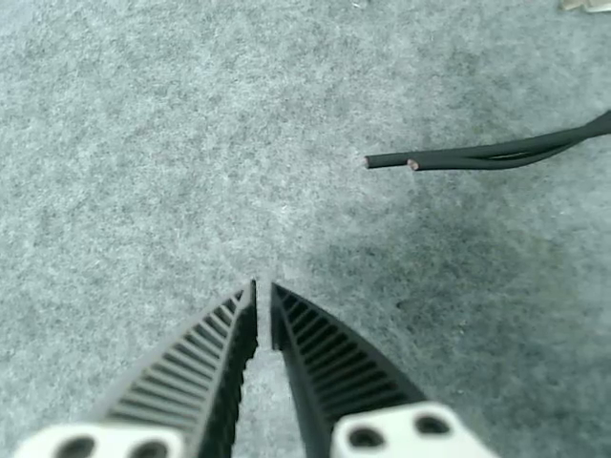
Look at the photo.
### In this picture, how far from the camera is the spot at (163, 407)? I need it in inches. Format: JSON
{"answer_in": 3.2}

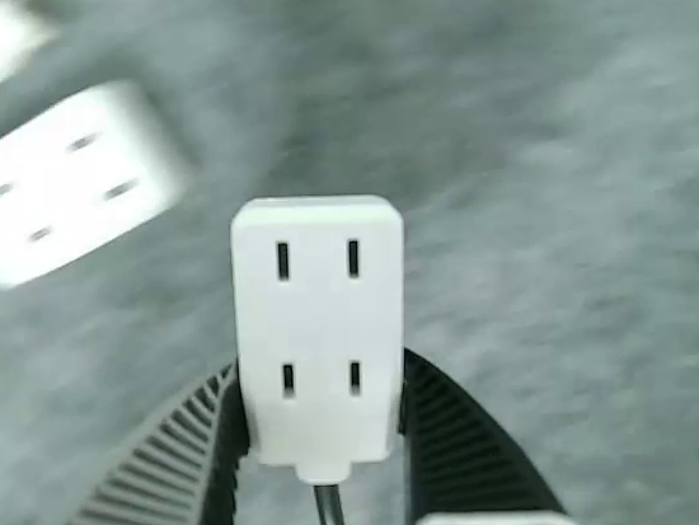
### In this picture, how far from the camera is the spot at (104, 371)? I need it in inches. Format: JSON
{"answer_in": 5.9}

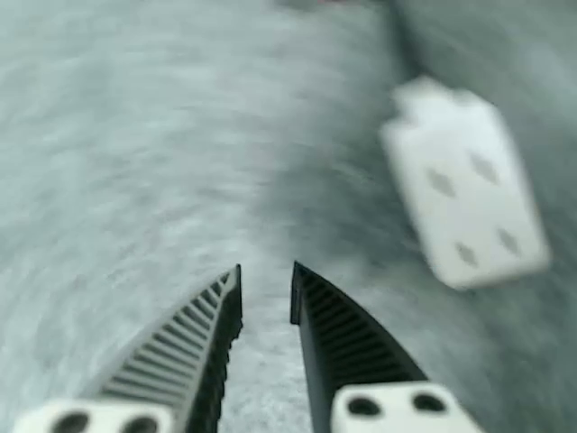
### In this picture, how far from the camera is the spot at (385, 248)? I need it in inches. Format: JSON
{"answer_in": 4.8}

